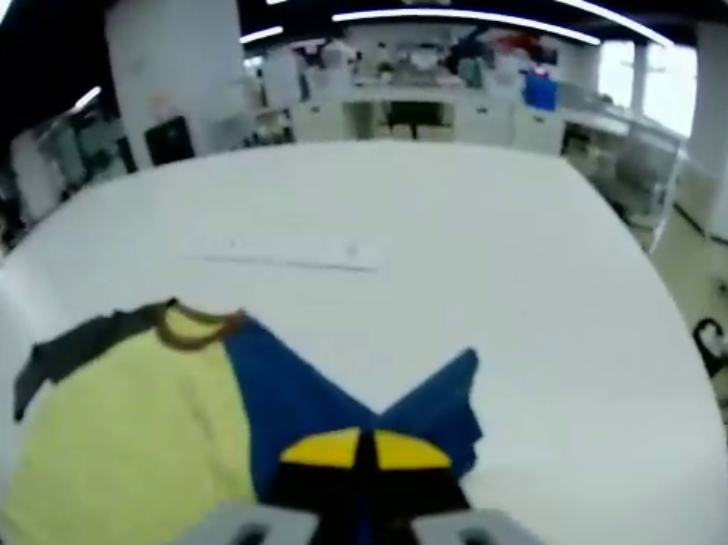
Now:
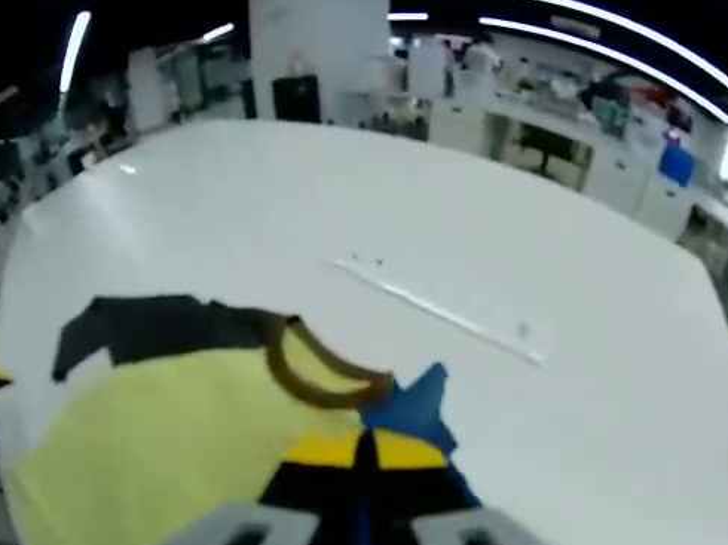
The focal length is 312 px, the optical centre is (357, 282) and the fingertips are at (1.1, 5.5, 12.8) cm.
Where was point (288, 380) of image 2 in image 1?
[173, 341]
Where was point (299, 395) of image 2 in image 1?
[182, 348]
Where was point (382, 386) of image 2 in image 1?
[238, 321]
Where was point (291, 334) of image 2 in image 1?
[172, 312]
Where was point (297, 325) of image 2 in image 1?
[175, 305]
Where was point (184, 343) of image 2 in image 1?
[99, 347]
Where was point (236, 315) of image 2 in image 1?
[133, 315]
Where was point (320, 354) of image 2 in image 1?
[192, 316]
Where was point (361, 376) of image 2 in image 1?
[220, 320]
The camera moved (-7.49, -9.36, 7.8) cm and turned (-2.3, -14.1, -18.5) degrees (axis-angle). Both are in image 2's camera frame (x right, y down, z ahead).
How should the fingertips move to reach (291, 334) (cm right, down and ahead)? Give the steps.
Match in image 1: (172, 312)
Lens distortion: too large to triangulate
Depth by eye ≈ 31.0 cm
Right of the camera ≈ -6.7 cm
Down from the camera ≈ 5.3 cm
From the fingertips = (right, down, depth) - fingertips = (-6.7, 5.3, 31.0) - (1.1, 5.5, 12.8) = (-7.8, -0.2, 18.2) cm
Between the fingers? no
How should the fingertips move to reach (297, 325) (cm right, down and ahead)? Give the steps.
Match in image 1: (175, 305)
Lens distortion: too large to triangulate
Depth by eye ≈ 32.1 cm
Right of the camera = (x - centre x) × depth / focal length = (297 - 357) × 32.1 / 312 = -6.2 cm
Down from the camera = (y - centre y) × depth / focal length = (325 - 282) × 32.1 / 312 = 4.4 cm
From the fingertips = (right, down, depth) - fingertips = (-6.2, 4.4, 32.1) - (1.1, 5.5, 12.8) = (-7.3, -1.1, 19.3) cm
Between the fingers? no
